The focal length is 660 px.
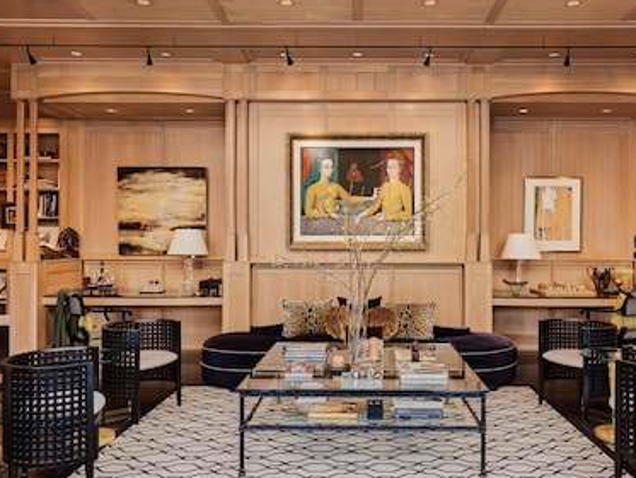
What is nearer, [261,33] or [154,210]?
[261,33]

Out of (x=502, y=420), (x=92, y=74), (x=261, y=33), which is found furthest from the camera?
(x=92, y=74)

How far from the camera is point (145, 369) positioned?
537cm

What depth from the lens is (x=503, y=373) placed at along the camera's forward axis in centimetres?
618

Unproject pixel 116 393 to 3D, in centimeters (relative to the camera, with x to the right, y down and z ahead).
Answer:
(-154, 118, 515)

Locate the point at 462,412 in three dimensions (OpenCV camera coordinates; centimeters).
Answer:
(105, 126, 471)

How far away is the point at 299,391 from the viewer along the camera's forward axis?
4.03 meters

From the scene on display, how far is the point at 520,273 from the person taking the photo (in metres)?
7.90

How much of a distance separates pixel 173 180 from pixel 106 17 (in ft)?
9.21

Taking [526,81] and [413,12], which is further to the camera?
[526,81]

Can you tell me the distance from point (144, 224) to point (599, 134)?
5.90 meters

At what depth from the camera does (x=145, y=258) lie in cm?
835

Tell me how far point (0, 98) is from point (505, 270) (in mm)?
6969

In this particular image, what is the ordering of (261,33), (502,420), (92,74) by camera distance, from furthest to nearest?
(92,74) → (261,33) → (502,420)

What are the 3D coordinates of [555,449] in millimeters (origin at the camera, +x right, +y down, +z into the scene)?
(1590, 1411, 4318)

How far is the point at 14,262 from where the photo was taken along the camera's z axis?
725 centimetres

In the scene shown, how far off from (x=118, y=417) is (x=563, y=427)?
11.4ft

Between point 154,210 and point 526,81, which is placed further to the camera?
point 154,210

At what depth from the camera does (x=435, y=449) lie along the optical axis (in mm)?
4391

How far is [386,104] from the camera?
24.3 ft

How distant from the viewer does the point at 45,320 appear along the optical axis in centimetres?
746

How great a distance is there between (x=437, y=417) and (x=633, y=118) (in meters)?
5.78

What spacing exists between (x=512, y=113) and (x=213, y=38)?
3.79 meters
